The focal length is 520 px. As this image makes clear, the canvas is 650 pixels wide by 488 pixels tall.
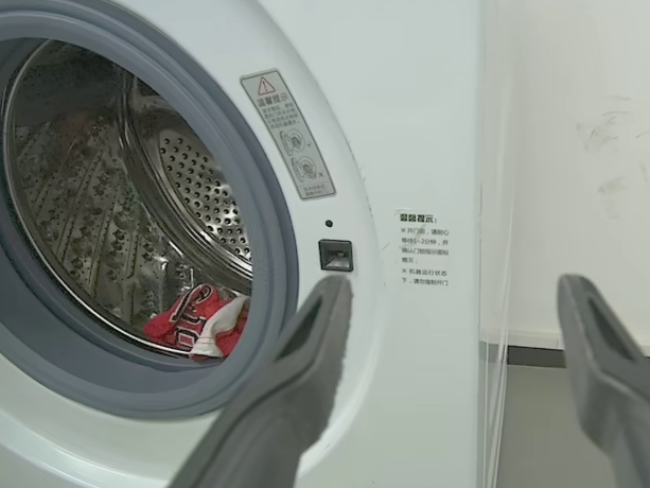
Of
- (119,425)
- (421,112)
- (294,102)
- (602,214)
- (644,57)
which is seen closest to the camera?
(421,112)

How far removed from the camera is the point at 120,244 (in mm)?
648

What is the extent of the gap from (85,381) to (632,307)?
82.6 centimetres

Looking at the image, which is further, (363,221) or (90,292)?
(90,292)

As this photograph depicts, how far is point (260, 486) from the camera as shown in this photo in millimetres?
71

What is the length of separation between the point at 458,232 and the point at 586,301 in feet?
0.694

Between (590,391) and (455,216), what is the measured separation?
0.735ft

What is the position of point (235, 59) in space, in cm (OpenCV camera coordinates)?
(-5.2, -11.0, 33.4)

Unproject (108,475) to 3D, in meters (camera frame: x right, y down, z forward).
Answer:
(-0.201, 0.220, 0.533)

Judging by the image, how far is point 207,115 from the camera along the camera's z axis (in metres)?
0.353

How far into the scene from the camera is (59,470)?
543 mm

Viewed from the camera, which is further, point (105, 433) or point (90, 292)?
point (90, 292)

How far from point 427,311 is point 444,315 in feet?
0.037

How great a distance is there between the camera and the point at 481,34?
0.258 m

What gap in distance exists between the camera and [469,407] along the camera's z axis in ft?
1.121

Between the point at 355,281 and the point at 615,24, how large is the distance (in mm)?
656

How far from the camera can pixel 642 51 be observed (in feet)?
2.341

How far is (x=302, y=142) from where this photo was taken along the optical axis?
0.337m

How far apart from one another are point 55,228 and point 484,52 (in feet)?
1.643

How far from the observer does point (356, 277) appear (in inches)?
14.11

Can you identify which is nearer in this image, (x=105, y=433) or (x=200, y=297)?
(x=105, y=433)

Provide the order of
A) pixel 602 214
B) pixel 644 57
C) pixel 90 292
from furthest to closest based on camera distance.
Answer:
pixel 602 214, pixel 644 57, pixel 90 292

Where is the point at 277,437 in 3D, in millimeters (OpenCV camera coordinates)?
(-7, 28, 78)
